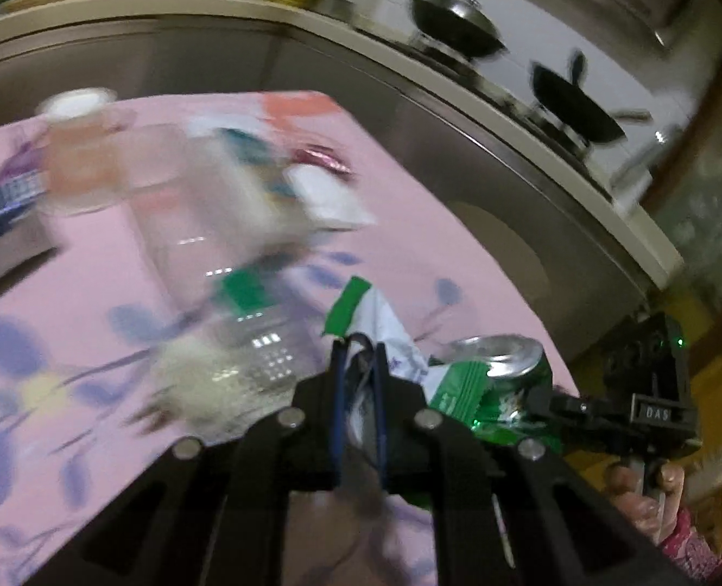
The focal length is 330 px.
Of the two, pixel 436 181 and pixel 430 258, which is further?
pixel 436 181

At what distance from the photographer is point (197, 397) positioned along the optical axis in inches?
6.48

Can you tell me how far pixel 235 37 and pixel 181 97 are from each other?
424 mm

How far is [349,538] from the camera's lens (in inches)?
6.07

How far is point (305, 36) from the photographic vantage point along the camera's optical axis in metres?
0.658

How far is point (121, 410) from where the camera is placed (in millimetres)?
138

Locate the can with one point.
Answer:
(505,361)

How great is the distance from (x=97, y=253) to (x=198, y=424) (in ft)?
0.449

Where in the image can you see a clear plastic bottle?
(272, 347)

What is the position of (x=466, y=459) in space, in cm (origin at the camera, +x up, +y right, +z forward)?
(-3.7, 2.3, 6.5)

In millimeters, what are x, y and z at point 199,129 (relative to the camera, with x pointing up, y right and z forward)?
(182, -181, 312)

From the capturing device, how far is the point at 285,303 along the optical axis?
0.753 feet

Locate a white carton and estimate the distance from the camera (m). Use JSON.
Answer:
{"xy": [248, 183], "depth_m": 0.215}

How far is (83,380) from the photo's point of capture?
134mm

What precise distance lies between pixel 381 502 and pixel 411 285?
0.187m

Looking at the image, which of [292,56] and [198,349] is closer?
[198,349]

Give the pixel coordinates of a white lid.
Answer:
(78,103)

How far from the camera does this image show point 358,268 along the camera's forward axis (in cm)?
28.3

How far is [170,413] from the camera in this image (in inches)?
5.97

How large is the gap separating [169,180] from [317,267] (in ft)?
0.509

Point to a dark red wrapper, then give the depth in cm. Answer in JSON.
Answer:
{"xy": [321, 157], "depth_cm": 31.2}

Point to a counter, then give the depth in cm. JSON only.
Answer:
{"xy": [393, 57], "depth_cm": 59.3}

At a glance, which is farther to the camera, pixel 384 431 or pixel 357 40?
pixel 357 40
